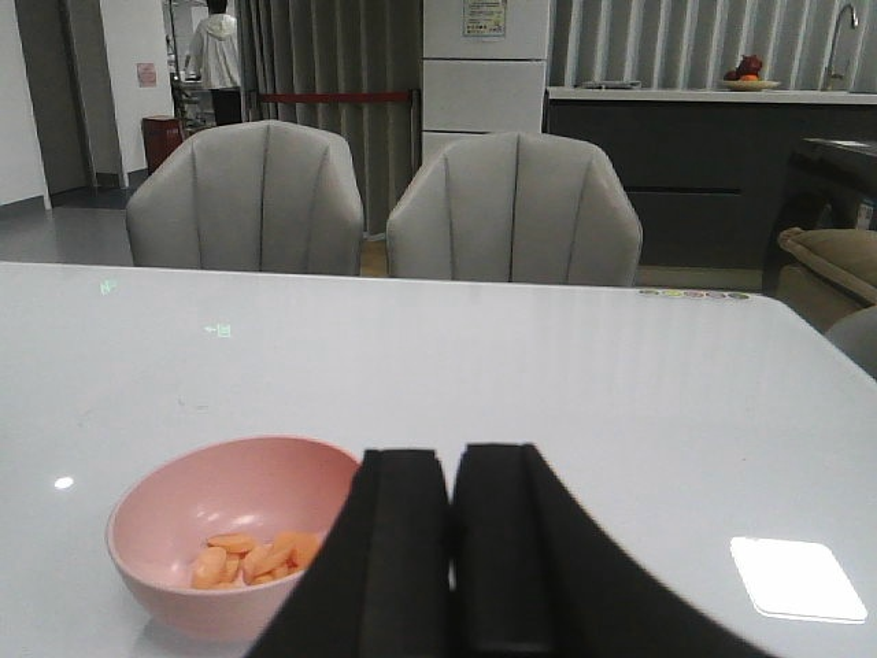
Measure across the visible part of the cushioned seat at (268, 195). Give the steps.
Real size ≈ 43.9 cm
Edges: (138, 191), (360, 199)
Size in pixels = √((360 - 138)² + (199 - 191)²) = 222 px
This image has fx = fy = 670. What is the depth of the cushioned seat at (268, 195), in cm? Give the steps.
Distance from the camera = focal length × real size / size in pixels = 670 × 43.9 / 222 = 132.5 cm
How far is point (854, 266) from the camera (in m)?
1.369
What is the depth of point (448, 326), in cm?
76.9
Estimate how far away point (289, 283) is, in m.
0.914
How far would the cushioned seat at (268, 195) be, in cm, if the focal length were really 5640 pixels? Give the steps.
Distance from the camera = focal length × real size / size in pixels = 5640 × 43.9 / 222 = 1115.3 cm
